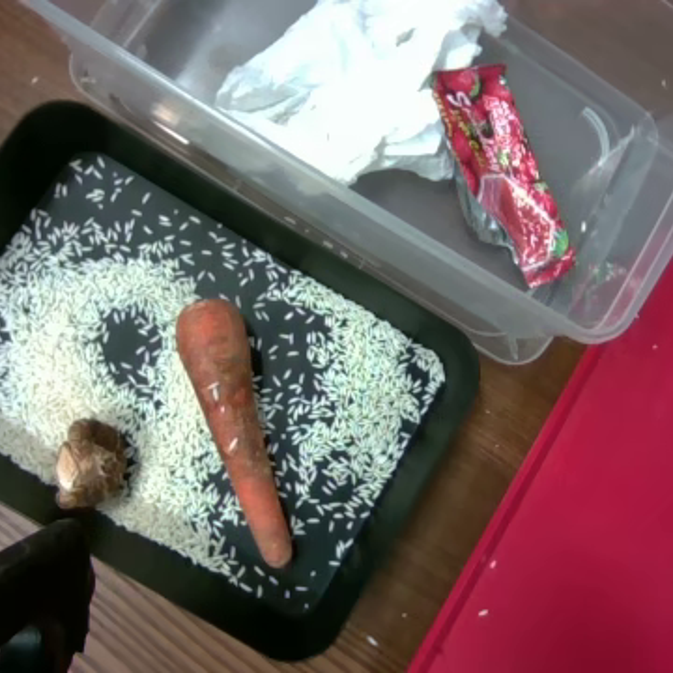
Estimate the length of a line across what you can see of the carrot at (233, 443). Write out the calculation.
Physical size: about 13.1 cm
Opposite edges: (203, 301), (256, 545)
Size in pixels = sqrt((256 - 203)^2 + (545 - 301)^2) = 250 px
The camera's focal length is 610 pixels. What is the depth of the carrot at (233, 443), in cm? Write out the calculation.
Depth = focal length * physical size / size in pixels = 610 * 13.1 / 250 = 32.0 cm
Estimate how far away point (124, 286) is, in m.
0.336
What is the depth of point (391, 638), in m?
0.337
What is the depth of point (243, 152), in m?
0.284
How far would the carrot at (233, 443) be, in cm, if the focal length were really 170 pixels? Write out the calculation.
Depth = focal length * physical size / size in pixels = 170 * 13.1 / 250 = 8.9 cm
